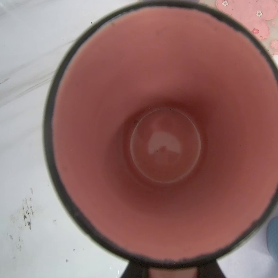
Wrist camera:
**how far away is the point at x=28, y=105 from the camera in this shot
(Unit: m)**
approximately 0.274 metres

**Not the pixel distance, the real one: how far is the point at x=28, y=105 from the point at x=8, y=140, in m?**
approximately 0.055 metres

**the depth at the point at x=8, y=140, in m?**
approximately 0.271 metres

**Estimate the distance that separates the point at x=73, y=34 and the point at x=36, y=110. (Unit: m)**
approximately 0.124 metres

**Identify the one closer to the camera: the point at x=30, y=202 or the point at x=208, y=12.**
the point at x=208, y=12

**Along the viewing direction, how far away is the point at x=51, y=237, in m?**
approximately 0.238 metres

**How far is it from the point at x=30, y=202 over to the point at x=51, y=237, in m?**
approximately 0.052 metres

